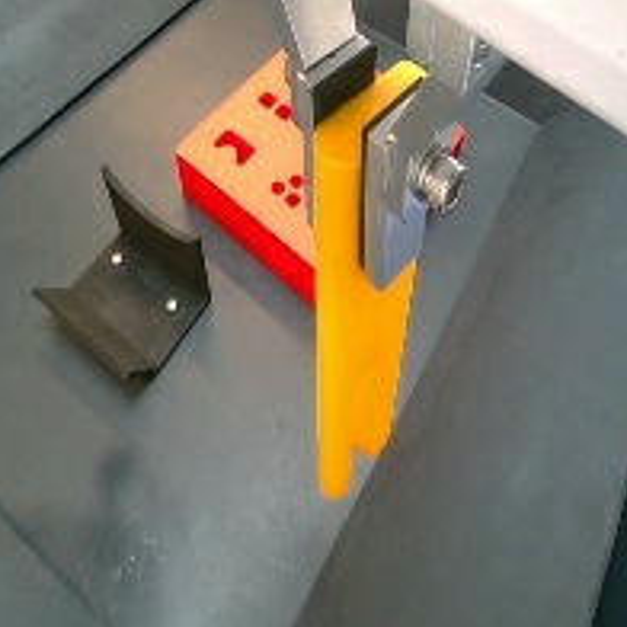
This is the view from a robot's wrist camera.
From the camera's point of view, how much farther is the spot at pixel (295, 347) than the spot at pixel (523, 356)? Answer: 10.3 centimetres
distance the spot at pixel (523, 356) and the spot at pixel (260, 36) Answer: 50.9 centimetres
Say whether the spot at pixel (260, 36) sits closer to the lens than the spot at pixel (308, 315) does. Return a boolean. Answer: false
From this vantage point, how far off is the spot at pixel (369, 331)? Answer: 17.6 centimetres
